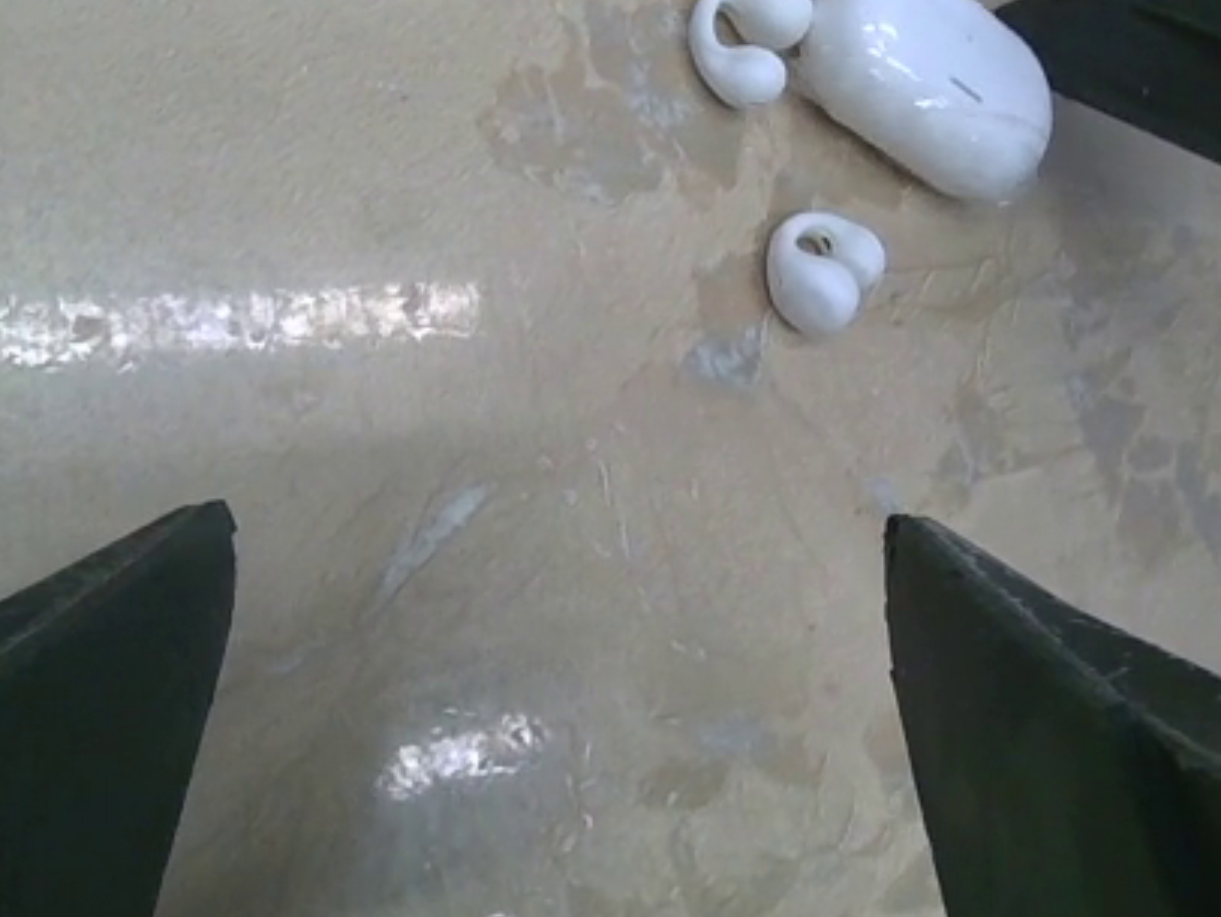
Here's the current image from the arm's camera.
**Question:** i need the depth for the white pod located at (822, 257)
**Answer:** 22.9 centimeters

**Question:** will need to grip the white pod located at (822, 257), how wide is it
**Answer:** 2.1 centimeters

